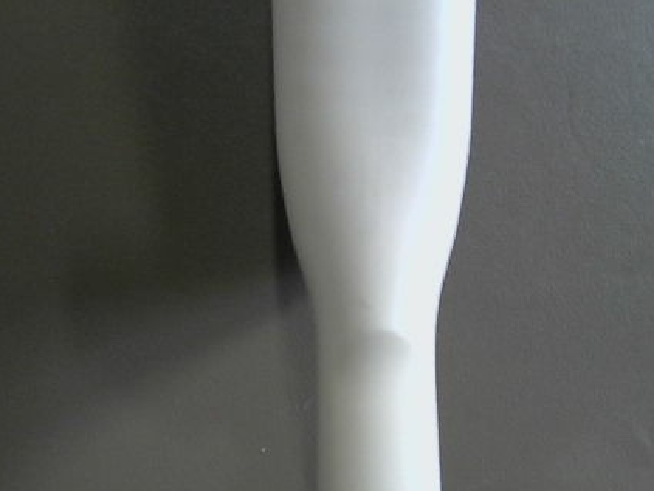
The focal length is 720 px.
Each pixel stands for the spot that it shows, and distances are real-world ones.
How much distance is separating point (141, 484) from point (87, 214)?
81mm

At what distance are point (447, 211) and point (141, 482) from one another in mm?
133

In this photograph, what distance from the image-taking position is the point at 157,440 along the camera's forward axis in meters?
0.209

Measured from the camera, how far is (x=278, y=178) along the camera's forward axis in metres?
0.201

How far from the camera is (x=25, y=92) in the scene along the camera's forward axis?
0.654 feet

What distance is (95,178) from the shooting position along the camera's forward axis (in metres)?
0.201

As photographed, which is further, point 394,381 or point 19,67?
point 19,67

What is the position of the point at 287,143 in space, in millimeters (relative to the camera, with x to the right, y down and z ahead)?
(-8, -19, 137)

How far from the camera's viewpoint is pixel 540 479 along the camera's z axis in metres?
0.209

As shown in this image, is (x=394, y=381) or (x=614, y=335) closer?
(x=394, y=381)

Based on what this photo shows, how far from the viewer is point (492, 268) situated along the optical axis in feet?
0.668

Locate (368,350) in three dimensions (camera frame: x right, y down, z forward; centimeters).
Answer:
(0.7, 1.8, 12.3)

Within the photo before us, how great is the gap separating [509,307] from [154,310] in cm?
10.2

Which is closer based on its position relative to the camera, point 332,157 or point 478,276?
point 332,157

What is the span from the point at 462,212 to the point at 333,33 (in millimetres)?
85

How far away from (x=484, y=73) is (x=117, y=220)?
0.361ft

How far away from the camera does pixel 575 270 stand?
0.667 ft

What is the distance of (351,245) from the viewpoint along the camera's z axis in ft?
0.417

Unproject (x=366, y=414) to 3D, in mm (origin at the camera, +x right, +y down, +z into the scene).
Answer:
(7, 29, 121)

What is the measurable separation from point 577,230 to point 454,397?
0.192 ft

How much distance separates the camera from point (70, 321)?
0.205m
